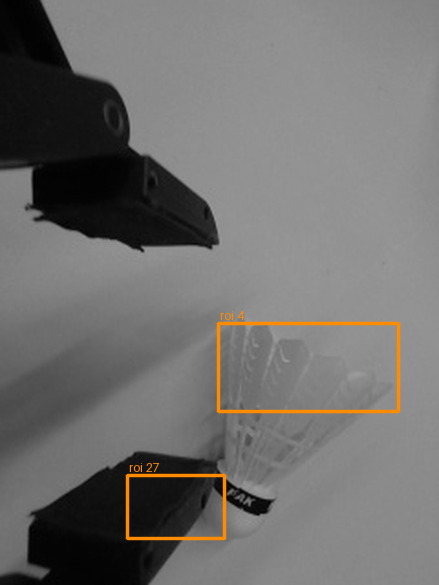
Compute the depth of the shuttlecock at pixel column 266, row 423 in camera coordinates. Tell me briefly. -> It's 13.7 centimetres away.
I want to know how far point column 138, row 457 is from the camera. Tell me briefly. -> The camera is 9.6 centimetres from point column 138, row 457.
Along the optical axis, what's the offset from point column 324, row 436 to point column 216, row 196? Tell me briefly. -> It's 4.2 centimetres deeper.
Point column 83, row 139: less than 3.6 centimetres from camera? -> no
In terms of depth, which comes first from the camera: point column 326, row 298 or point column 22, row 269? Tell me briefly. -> It's point column 22, row 269.
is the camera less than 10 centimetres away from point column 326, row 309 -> no
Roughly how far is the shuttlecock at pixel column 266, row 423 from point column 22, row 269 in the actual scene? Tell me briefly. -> ~10.0 centimetres
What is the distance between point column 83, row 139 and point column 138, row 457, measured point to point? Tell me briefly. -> Best guess: 7.3 centimetres.
